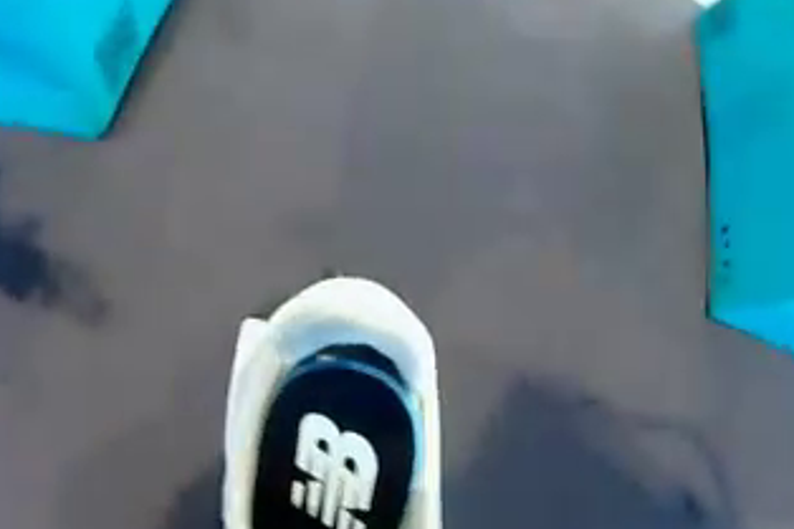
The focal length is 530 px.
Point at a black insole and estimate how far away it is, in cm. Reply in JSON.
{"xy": [340, 429], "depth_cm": 18.1}
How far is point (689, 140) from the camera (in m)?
0.34
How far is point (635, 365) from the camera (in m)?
0.31
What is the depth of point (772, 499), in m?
0.33
